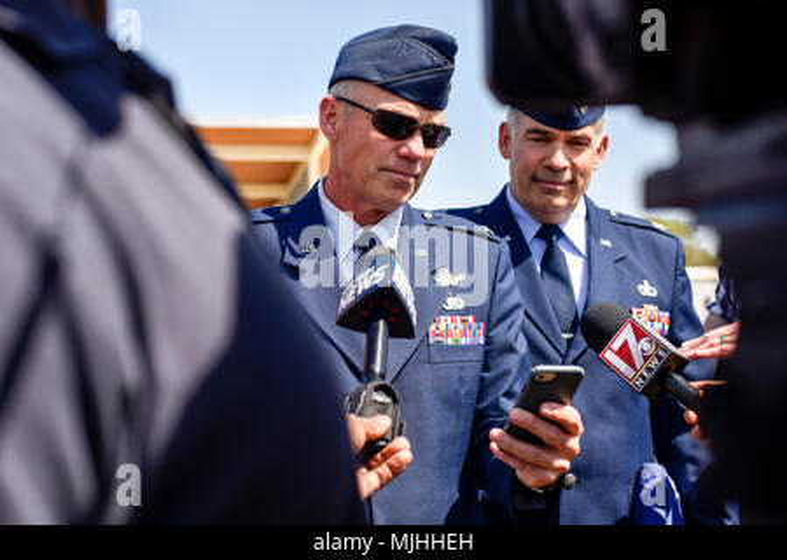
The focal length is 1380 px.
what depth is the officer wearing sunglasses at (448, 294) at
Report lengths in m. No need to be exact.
2.4 m.
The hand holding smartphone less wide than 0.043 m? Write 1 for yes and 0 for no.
0
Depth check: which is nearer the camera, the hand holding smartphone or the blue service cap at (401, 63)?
The hand holding smartphone.
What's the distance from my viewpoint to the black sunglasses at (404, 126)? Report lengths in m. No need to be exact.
2.5 m.
